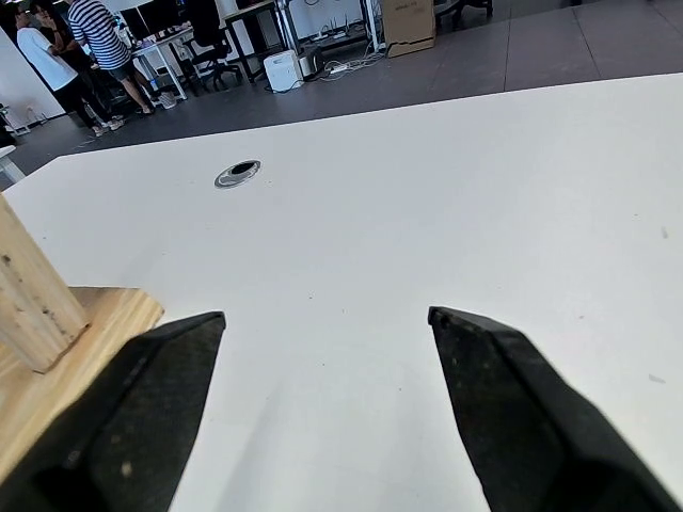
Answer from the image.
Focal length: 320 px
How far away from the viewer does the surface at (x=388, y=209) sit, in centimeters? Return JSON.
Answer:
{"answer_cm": 25.0}
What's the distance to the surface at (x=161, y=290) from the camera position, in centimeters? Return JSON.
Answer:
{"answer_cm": 27.1}
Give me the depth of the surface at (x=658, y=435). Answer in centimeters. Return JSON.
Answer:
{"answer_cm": 11.4}
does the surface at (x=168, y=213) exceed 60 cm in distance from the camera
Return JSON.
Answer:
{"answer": false}
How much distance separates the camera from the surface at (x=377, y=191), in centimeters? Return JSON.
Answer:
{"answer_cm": 27.1}
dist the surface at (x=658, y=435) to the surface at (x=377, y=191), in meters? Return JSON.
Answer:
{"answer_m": 0.221}
